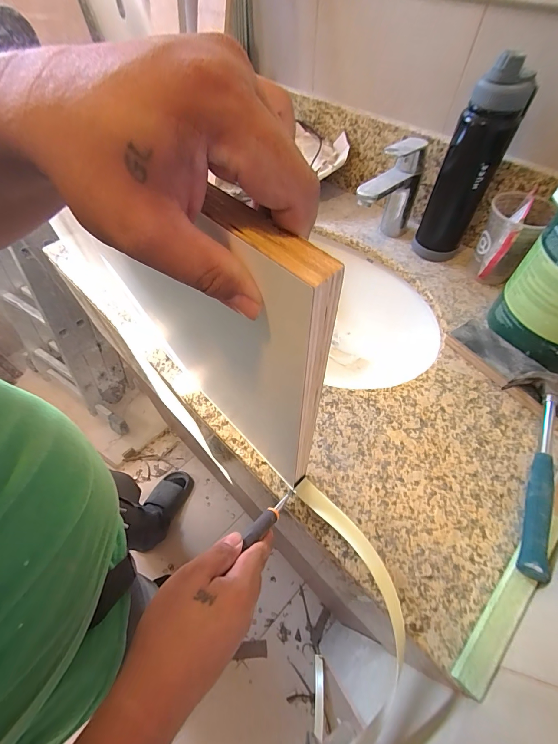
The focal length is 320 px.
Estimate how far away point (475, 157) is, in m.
0.48
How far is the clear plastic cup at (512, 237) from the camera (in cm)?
52.6
